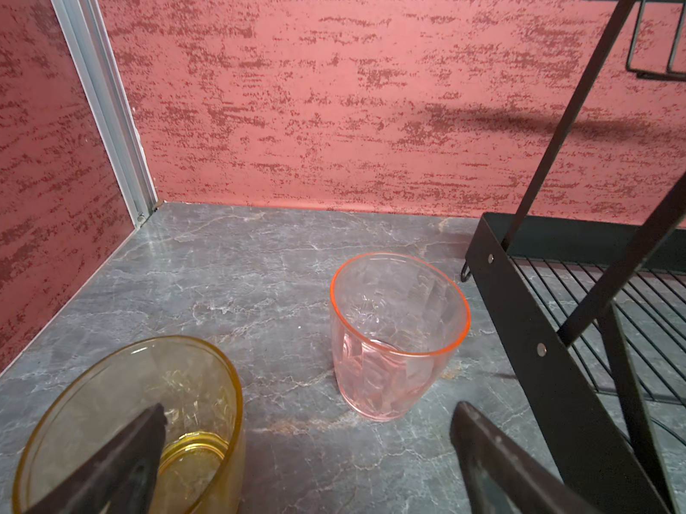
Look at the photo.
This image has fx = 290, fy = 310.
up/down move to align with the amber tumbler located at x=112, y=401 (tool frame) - 3.9cm down
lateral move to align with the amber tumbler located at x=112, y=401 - 9.7cm left
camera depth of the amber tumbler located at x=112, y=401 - 14.6cm
